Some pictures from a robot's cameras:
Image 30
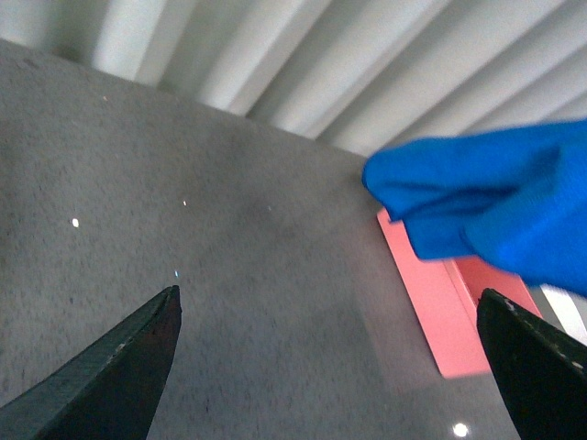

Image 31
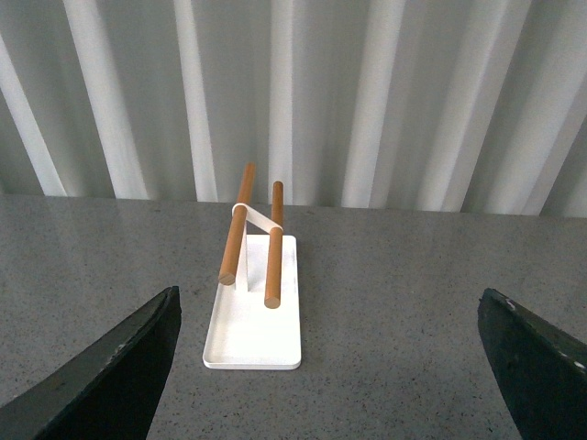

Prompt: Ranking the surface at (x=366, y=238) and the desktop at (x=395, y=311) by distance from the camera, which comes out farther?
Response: the surface at (x=366, y=238)

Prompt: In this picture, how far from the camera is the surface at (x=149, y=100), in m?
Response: 0.626 metres

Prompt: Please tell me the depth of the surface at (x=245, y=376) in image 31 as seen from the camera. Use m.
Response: 0.384 metres

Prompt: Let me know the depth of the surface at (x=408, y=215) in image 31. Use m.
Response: 0.703 metres

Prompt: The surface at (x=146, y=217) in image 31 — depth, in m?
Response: 0.654 metres

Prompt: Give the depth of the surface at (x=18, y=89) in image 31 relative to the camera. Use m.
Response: 0.582 metres

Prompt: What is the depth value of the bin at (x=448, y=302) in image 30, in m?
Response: 0.560 metres

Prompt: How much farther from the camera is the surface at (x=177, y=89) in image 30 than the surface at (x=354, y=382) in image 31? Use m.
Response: 0.172 metres

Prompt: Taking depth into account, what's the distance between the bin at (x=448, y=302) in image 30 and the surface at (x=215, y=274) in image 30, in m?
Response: 0.363 metres

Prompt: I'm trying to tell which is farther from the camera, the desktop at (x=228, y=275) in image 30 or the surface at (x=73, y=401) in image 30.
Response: the desktop at (x=228, y=275) in image 30

